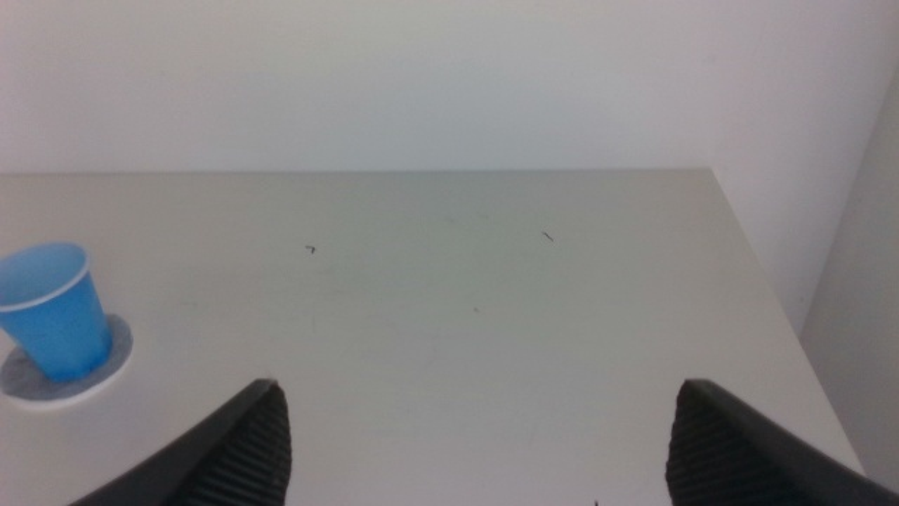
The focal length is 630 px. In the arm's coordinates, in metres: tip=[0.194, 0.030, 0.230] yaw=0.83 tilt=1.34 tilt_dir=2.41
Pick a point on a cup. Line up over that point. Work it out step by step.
Cup: at (51, 311)
Going straight down, the gripper lands: below the image
Offset right in the image ≈ -0.261 m
Offset up in the image ≈ 0.226 m
Image right, in the arm's axes = (cos(yaw), sin(yaw)) = (cos(0.83), sin(0.83)) = (0.675, 0.738)
Image up, in the arm's axes = (-sin(yaw), cos(yaw)) = (-0.738, 0.675)
Move = offset right * image right + offset up * image up = -0.261 * (0.675, 0.738) + 0.226 * (-0.738, 0.675) = (-0.343, -0.040) m
Goal = tip + move = (0.194, 0.030) + (-0.343, -0.040) = (-0.149, -0.010) m
Length of the move = sqrt((-0.343)^2 + (-0.040)^2) = 0.345 m
Lined up already (within 0.02 m)? 0.345 >= 0.02, so no
